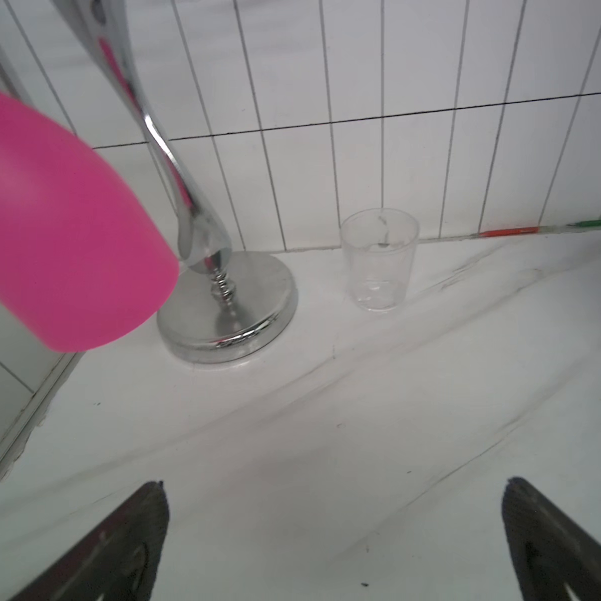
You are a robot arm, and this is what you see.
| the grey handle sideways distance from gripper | left 0.115m |
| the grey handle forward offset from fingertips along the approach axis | 0.245m |
